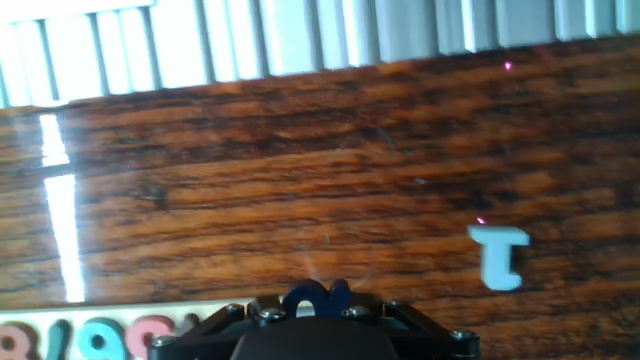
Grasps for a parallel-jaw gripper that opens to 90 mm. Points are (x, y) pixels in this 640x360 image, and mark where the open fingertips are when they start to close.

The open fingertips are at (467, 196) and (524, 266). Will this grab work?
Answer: No

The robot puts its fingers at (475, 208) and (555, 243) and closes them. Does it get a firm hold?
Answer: No

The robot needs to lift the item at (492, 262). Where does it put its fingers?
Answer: [[452, 280], [549, 224]]

